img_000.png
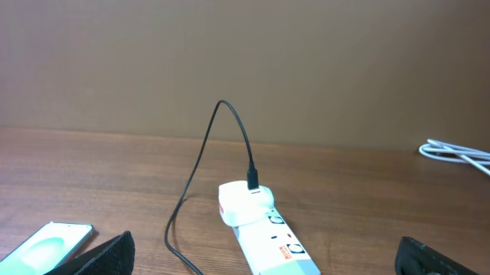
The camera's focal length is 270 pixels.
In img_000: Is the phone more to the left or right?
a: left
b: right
a
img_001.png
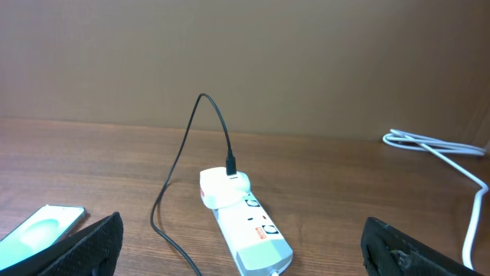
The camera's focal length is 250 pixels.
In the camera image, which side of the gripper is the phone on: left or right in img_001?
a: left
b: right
a
